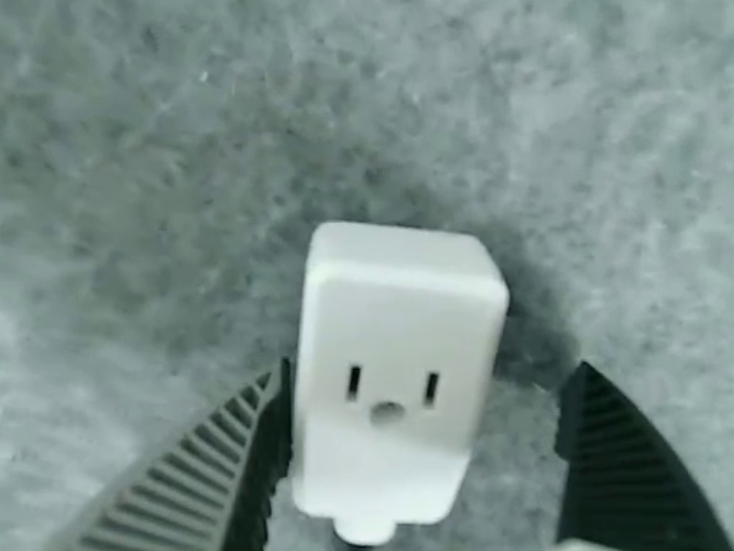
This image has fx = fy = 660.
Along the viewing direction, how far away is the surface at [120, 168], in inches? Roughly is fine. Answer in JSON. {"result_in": 4}
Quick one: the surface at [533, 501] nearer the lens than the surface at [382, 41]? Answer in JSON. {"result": false}
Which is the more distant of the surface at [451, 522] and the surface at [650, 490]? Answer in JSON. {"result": "surface at [451, 522]"}
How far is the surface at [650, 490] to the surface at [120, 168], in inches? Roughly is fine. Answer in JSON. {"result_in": 3}
